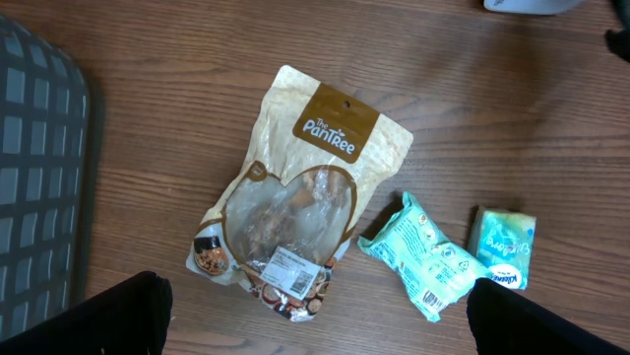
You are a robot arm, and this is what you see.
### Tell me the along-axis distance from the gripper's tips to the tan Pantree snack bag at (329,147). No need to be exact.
Roughly 22 cm.

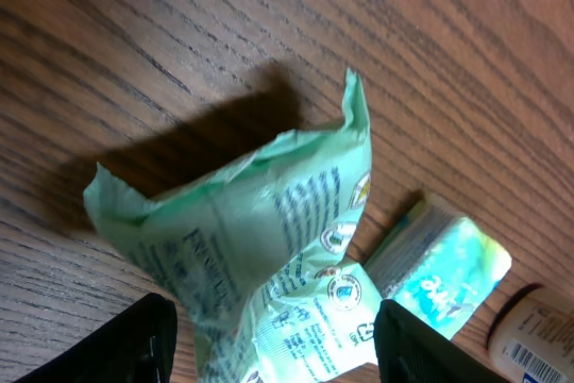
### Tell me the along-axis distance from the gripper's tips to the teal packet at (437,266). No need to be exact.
Roughly 4 cm.

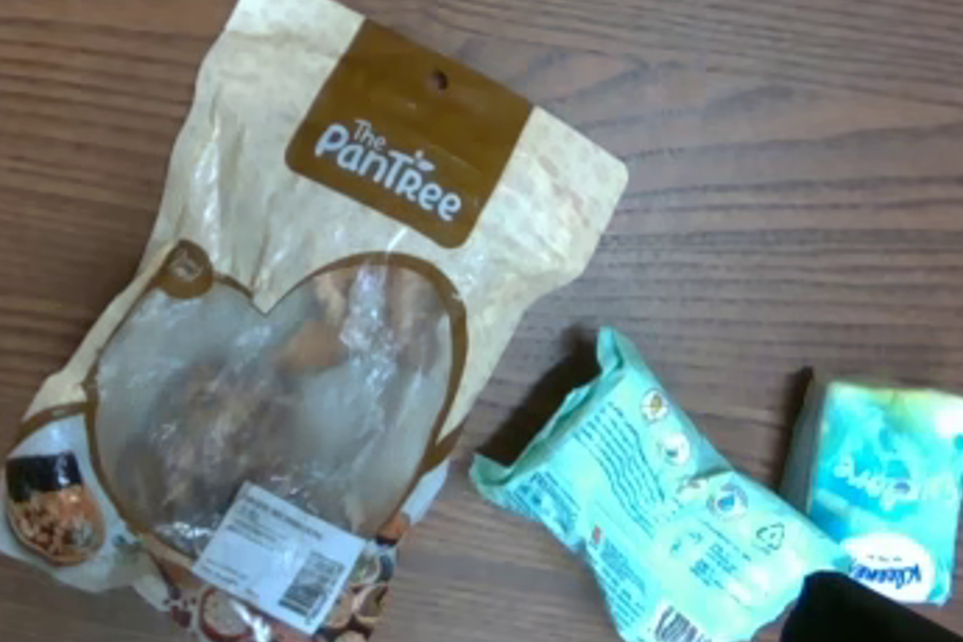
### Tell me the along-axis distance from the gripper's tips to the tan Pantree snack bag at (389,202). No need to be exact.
Roughly 22 cm.

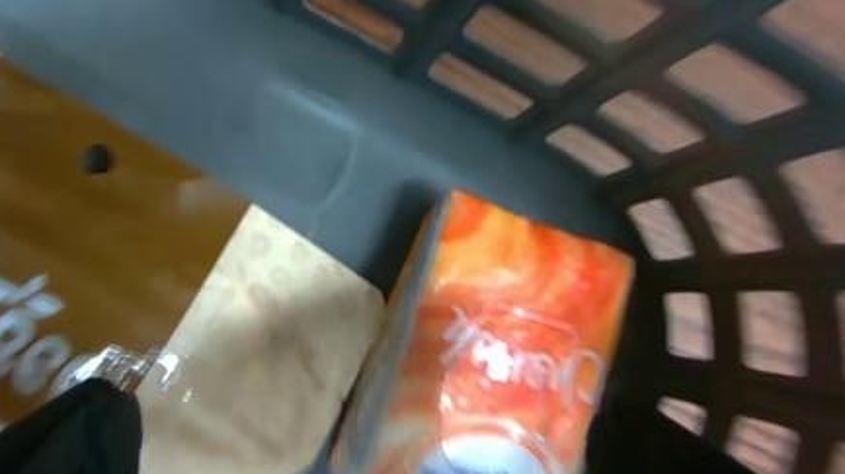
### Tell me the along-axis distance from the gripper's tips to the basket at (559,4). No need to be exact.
Roughly 5 cm.

